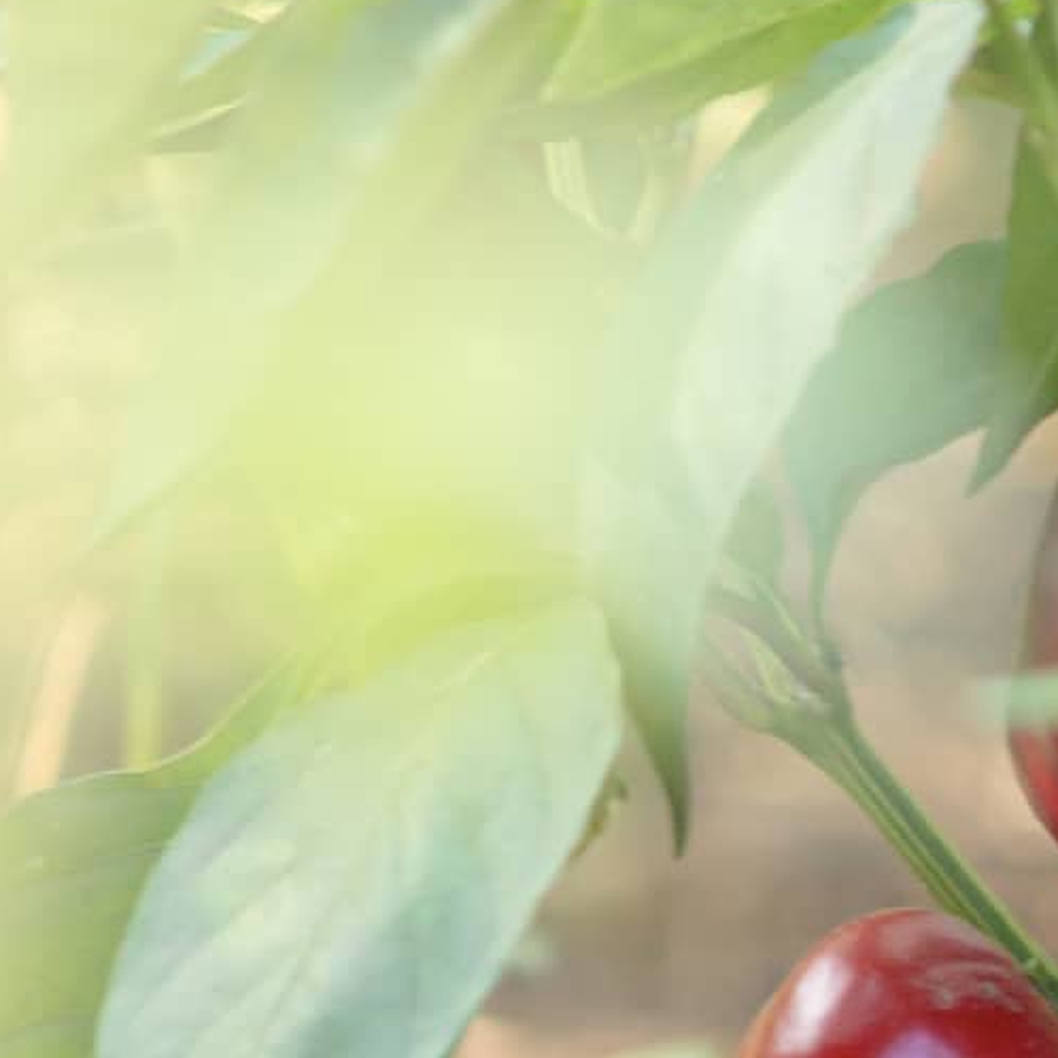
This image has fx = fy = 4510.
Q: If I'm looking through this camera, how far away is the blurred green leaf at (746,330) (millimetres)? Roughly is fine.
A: About 312 millimeters.
